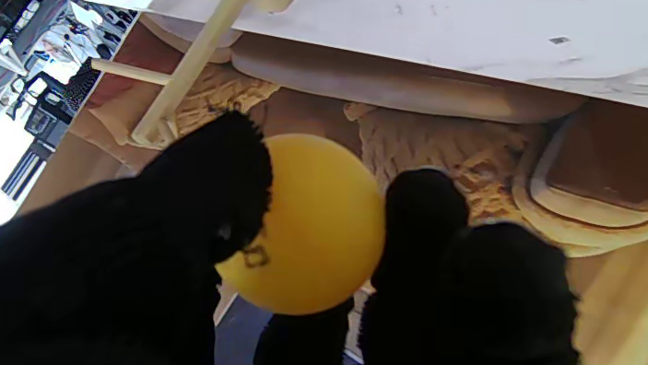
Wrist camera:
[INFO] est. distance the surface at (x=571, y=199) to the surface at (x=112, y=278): 49 cm.
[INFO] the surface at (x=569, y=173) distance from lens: 51 cm.
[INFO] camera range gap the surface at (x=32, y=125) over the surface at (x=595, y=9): 305 cm.
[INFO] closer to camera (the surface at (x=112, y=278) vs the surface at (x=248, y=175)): The surface at (x=112, y=278).
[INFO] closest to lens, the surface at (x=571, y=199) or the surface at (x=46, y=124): The surface at (x=571, y=199).
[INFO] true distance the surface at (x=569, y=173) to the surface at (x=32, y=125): 375 cm.
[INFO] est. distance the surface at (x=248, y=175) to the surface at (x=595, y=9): 33 cm.
